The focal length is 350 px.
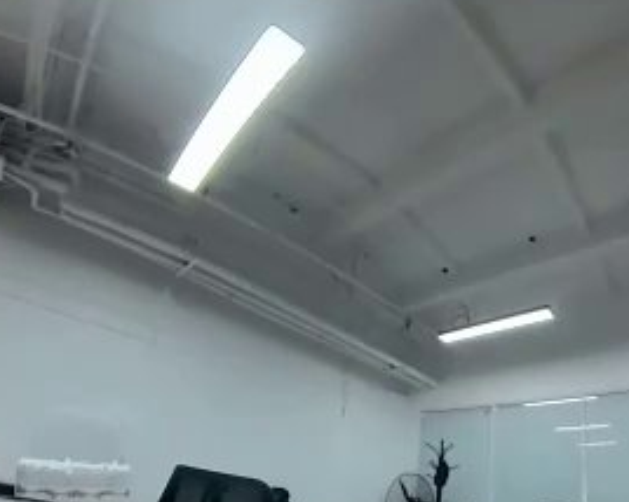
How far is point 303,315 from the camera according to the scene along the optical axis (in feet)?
11.089

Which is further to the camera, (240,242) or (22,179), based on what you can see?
(240,242)

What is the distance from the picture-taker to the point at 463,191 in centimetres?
333.0

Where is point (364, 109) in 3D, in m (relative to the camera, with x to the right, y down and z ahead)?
(0.390, -1.110, 2.872)

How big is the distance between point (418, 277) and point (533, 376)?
183.7 cm

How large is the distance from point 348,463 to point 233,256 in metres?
2.717

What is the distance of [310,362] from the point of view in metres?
3.918

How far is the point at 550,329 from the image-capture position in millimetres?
3925

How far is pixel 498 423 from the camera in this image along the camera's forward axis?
3704mm

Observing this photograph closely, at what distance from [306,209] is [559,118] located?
7.747ft

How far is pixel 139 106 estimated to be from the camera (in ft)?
9.123

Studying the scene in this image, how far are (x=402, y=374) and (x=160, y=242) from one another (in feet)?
11.004

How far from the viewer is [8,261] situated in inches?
93.60

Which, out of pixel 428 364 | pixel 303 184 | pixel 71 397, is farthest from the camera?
pixel 428 364

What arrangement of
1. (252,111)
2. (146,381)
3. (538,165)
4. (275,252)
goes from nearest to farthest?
(252,111)
(146,381)
(538,165)
(275,252)

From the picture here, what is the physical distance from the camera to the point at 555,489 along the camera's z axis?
9.182ft

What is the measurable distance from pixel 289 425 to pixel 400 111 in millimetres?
3068

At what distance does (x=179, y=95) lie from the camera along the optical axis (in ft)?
8.903

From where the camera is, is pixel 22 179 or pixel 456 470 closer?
pixel 22 179

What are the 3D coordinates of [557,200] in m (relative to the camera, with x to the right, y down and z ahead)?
(2.232, -0.596, 3.153)

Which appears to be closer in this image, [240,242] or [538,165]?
[538,165]

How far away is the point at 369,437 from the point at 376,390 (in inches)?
26.00

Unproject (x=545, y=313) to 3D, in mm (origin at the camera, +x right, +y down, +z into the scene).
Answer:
(2094, 429, 2950)
